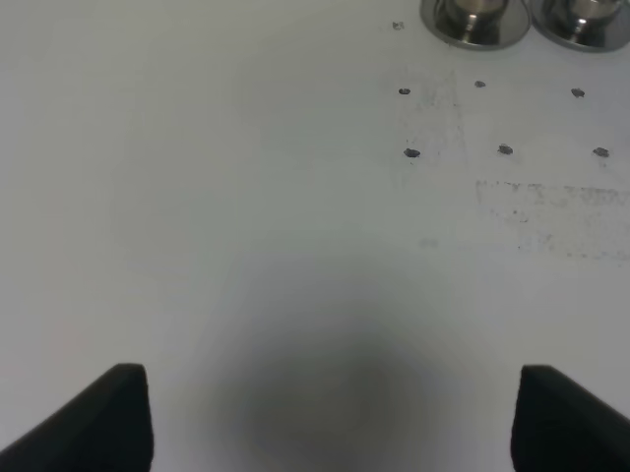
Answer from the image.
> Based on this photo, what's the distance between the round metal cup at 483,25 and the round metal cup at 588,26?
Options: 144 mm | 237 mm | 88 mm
88 mm
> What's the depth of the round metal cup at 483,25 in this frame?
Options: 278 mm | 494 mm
494 mm
